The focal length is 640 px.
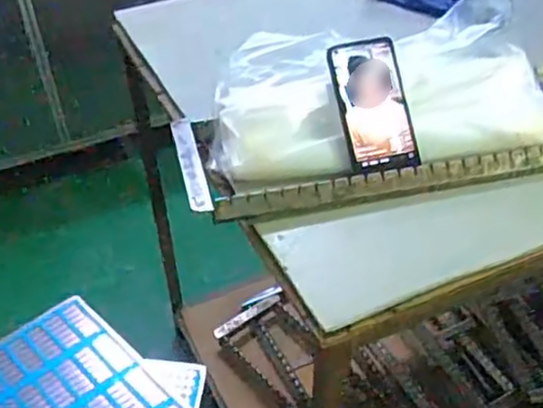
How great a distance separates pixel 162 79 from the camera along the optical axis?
0.984 metres

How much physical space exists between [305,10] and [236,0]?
0.352ft

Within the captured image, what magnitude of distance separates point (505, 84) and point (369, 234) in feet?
0.819

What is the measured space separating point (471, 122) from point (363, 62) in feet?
0.517

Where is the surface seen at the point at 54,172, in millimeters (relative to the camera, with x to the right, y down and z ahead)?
(-625, -84, 1875)

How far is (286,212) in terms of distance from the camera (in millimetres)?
696

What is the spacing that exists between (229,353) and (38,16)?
105.0cm

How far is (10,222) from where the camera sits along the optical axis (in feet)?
6.090

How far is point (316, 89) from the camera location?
785 millimetres

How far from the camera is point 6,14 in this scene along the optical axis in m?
1.714

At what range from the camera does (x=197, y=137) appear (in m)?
0.803

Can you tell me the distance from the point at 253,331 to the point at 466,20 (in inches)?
30.44

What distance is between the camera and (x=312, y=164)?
30.00 inches

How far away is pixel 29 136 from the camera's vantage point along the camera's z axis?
1.833m

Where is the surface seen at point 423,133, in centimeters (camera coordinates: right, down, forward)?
(19.2, -8.5, 84.5)

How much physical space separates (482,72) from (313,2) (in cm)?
36.6

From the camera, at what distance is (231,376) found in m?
1.373

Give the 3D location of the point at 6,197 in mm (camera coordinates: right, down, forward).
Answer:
(-754, -14, 1839)
